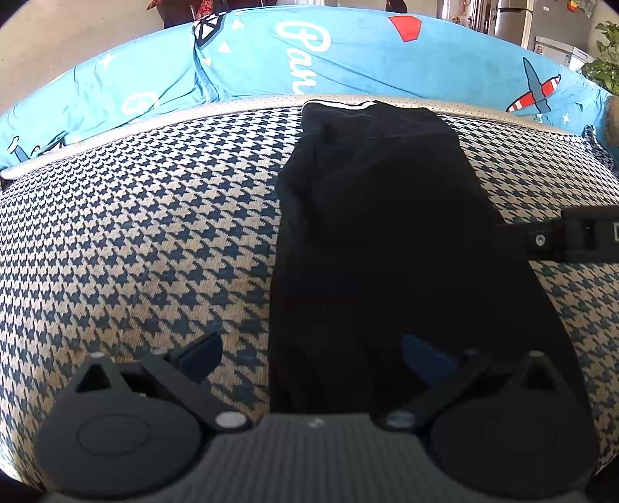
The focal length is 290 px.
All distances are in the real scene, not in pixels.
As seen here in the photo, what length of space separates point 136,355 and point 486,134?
1.620 feet

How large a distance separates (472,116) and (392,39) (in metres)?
0.19

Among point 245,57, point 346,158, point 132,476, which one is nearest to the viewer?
point 132,476

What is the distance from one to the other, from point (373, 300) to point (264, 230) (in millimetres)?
111

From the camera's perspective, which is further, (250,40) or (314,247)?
(250,40)

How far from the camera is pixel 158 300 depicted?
0.19 meters

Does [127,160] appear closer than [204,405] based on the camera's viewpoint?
No

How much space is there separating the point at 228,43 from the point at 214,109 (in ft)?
0.38

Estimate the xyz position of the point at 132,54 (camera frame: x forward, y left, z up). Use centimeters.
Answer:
(31.6, 31.4, 36.5)

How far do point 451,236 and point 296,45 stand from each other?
1.246 feet

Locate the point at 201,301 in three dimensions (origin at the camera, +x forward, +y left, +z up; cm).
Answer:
(18.5, 7.8, -2.4)

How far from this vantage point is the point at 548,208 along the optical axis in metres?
0.25

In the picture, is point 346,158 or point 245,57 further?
point 245,57

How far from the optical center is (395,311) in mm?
161

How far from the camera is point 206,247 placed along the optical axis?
0.715 feet

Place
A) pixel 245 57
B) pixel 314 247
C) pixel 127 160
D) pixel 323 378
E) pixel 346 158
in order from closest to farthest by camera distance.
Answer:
pixel 323 378 < pixel 314 247 < pixel 346 158 < pixel 127 160 < pixel 245 57

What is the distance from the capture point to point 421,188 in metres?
0.21

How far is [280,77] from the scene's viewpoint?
38.0 centimetres

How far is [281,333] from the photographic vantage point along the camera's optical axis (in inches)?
6.13

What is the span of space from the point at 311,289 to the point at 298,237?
0.04 m

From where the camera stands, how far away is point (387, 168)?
223 millimetres

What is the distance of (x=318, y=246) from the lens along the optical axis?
181 millimetres

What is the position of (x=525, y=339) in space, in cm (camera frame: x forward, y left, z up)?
(14.5, -13.5, -4.7)
